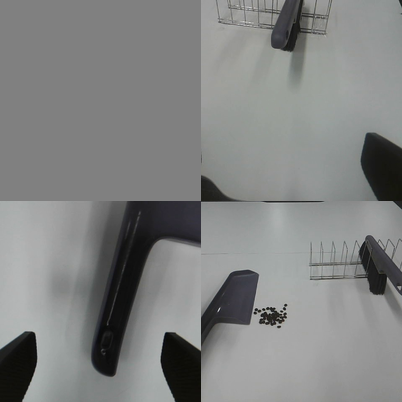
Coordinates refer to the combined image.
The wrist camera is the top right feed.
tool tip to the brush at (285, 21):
29.0 cm.
